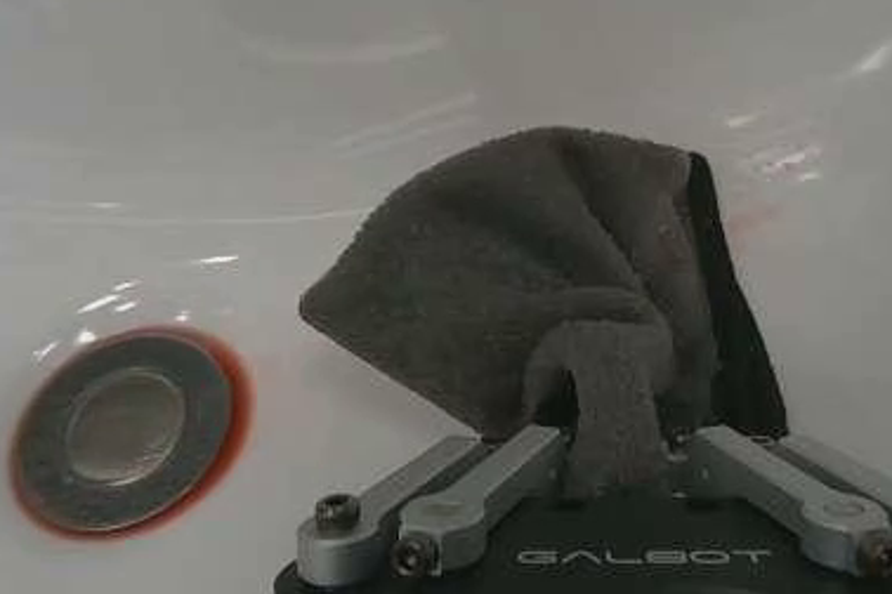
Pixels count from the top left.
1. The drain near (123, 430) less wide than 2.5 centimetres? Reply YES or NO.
NO
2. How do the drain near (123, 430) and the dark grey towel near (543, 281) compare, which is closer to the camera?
the dark grey towel
